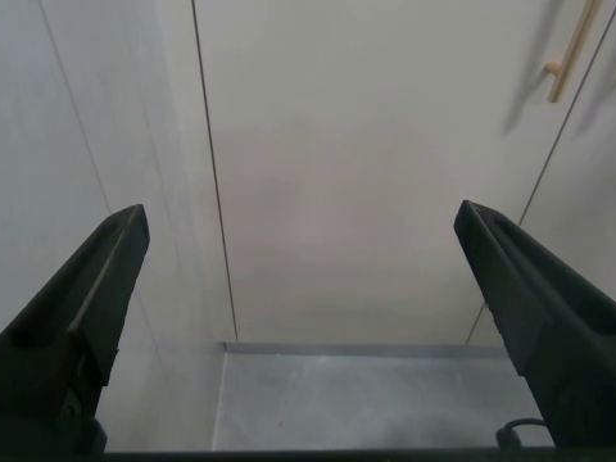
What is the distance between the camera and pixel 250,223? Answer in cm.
55.1cm.

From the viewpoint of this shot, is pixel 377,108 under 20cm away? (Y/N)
N.

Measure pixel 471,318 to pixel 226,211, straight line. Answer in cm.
43.0cm.

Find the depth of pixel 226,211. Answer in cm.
53.9cm.

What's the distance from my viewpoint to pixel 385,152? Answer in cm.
48.0cm.

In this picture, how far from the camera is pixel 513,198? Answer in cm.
52.9cm.

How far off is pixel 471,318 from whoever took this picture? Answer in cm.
68.5cm.

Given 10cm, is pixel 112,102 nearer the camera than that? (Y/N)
N.

